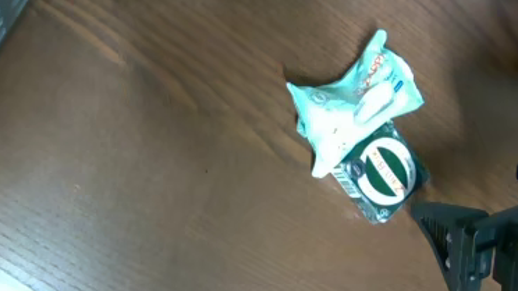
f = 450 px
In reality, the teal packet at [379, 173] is seven centimetres wide.
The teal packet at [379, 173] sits thirty-eight centimetres from the camera.
